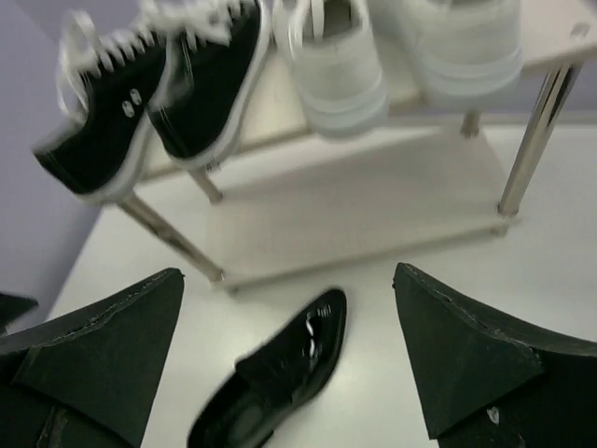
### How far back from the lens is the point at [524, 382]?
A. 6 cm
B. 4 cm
A.

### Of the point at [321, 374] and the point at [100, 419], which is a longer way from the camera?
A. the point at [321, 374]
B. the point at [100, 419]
A.

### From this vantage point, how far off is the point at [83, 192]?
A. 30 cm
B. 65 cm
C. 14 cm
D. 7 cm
A.

